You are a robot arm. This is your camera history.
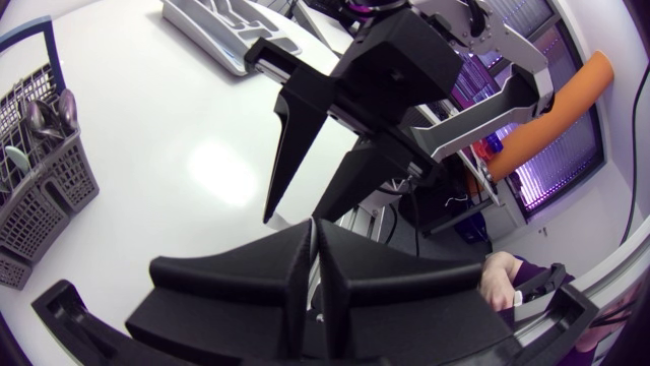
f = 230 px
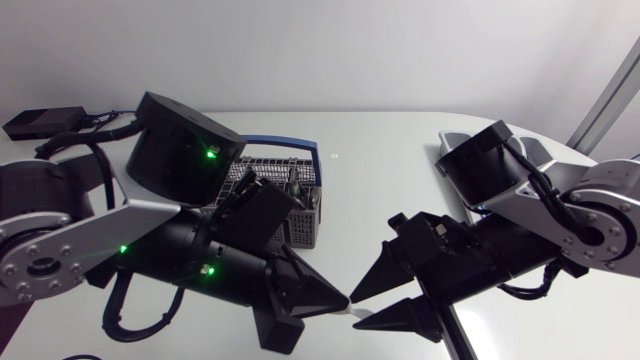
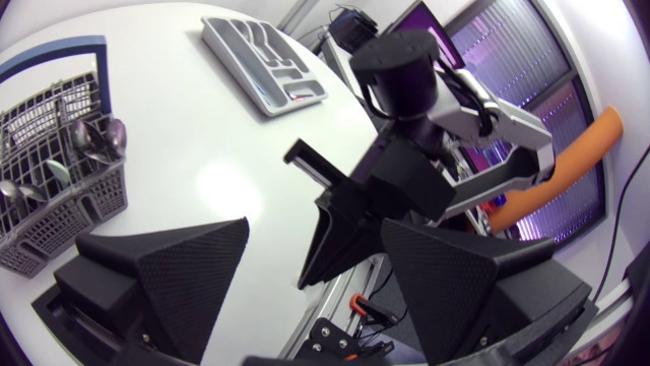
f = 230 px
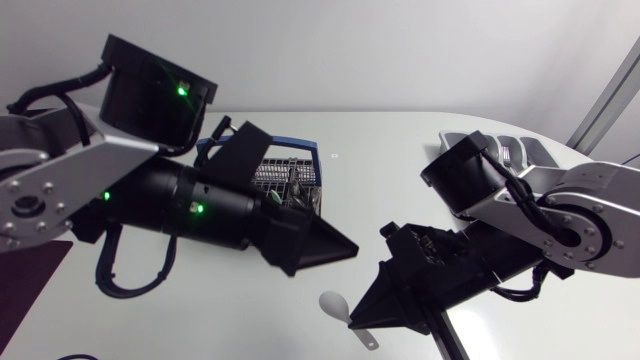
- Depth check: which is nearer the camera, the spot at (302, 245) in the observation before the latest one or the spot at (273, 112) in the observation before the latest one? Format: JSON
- {"value": "spot at (302, 245) in the observation before the latest one"}
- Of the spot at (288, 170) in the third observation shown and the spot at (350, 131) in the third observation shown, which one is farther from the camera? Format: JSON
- {"value": "spot at (350, 131) in the third observation shown"}
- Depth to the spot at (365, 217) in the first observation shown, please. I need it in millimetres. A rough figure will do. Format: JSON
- {"value_mm": 386}
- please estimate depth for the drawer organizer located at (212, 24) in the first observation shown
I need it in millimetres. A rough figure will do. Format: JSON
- {"value_mm": 453}
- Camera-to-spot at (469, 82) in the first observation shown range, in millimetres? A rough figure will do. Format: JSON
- {"value_mm": 1380}
